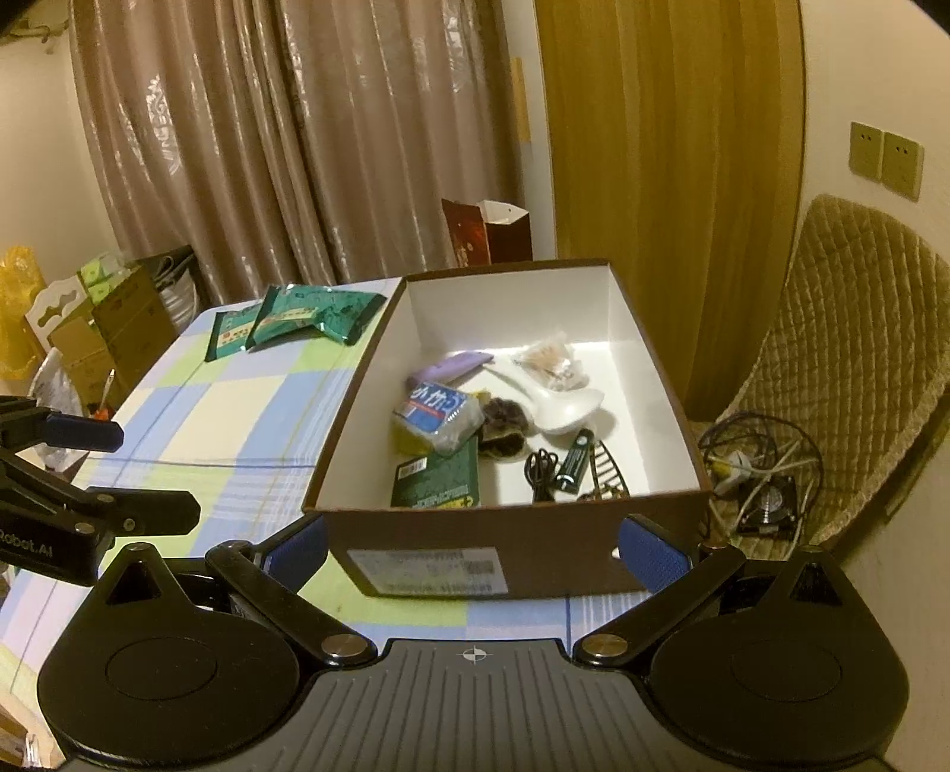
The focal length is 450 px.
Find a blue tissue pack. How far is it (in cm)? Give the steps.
Location: (437, 413)
Edges: (420, 440), (460, 391)
Span in the image = √((460 - 420)² + (440 - 391)²) = 63 px
Actual span ≈ 5.6 cm
Depth = focal length × actual span / span in the image = 450 × 5.6 / 63 = 40.0 cm
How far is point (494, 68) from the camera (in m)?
1.14
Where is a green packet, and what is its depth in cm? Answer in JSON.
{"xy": [443, 481], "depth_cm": 37.3}
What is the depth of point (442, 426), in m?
0.38
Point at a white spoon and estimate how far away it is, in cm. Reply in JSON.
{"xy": [564, 407], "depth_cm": 43.4}
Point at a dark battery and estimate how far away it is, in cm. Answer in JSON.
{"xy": [575, 461], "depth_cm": 39.1}
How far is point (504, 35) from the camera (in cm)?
107.5
